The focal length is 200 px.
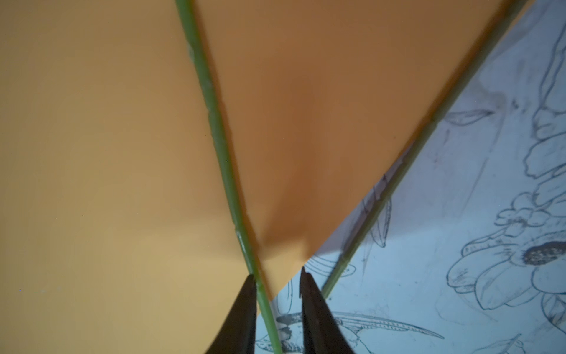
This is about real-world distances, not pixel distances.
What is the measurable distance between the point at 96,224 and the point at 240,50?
4.06 inches

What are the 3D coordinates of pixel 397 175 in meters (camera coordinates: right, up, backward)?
(0.054, -0.001, -0.090)

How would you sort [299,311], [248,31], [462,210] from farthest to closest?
[299,311] > [462,210] > [248,31]

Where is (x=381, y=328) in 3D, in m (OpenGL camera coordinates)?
(0.066, -0.093, -0.126)

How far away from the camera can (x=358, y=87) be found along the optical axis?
77 mm

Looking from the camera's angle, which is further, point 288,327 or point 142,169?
point 288,327

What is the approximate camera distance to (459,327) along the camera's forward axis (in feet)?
0.41

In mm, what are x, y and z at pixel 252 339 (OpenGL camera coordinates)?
(-11, -66, -84)

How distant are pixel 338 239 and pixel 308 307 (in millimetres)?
37

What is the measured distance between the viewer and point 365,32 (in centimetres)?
7.1

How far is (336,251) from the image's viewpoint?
0.10 meters

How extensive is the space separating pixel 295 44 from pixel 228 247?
0.09 metres

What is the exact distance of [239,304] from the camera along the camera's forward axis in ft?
0.24

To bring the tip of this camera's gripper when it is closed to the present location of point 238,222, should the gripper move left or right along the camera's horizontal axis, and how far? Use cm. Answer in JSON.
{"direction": "left", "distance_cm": 1.8}

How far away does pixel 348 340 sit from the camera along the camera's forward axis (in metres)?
0.13

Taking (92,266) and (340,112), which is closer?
(340,112)

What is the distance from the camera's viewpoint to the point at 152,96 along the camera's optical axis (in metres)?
0.08

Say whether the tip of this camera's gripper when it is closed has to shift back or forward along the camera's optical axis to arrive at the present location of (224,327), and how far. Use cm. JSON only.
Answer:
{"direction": "back", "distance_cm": 3.0}

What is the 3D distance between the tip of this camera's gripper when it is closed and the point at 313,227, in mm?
31

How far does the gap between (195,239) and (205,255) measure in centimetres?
1.0

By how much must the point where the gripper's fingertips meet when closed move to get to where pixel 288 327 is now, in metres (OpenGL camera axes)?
(0.008, -0.041, -0.031)

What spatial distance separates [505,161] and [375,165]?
57 millimetres

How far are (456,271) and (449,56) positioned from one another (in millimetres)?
104

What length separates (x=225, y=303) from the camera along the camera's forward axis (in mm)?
117

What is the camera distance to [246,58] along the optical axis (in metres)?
0.07

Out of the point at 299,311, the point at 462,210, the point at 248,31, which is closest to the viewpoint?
the point at 248,31
